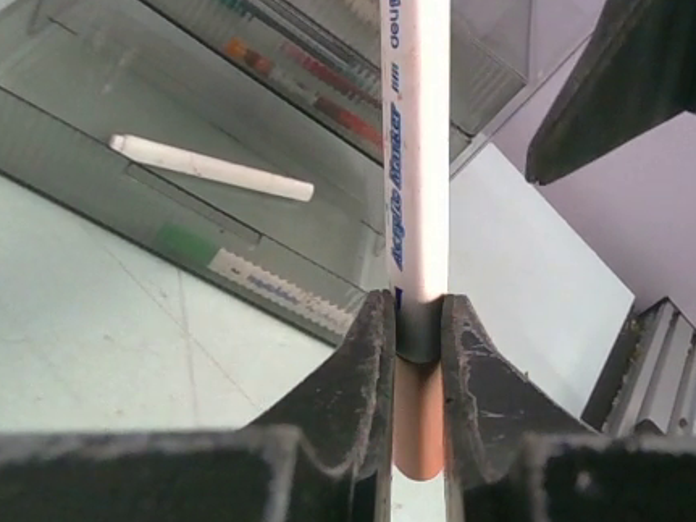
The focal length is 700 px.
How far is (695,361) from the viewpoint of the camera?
25.25 inches

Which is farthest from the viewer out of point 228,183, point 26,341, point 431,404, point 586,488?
point 228,183

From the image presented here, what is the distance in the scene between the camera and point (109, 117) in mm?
411

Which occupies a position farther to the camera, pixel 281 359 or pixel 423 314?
pixel 281 359

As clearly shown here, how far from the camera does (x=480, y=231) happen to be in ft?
1.875

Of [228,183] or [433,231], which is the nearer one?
[433,231]

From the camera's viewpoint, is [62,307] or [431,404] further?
[62,307]

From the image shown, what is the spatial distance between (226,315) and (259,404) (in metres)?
0.051

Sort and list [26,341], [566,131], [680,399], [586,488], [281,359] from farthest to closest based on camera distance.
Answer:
[680,399] > [281,359] > [26,341] > [566,131] > [586,488]

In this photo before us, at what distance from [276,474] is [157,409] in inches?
12.03

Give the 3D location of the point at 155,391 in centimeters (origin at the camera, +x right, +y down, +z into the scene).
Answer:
(-8.5, 5.9, 32.9)

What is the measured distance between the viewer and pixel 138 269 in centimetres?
36.3

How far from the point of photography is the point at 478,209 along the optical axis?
0.591m

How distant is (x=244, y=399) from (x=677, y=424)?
388 millimetres

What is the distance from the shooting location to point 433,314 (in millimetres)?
131

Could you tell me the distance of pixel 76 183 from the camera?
346 millimetres

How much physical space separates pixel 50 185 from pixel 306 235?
15.1 cm

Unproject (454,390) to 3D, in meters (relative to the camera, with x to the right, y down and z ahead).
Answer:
(0.015, 0.018, 0.094)

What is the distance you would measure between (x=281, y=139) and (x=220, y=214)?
13.2 centimetres

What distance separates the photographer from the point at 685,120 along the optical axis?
0.628m

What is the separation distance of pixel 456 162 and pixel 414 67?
0.298m

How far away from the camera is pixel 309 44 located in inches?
15.37

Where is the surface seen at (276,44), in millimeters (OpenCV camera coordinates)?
(-39, -123, 397)
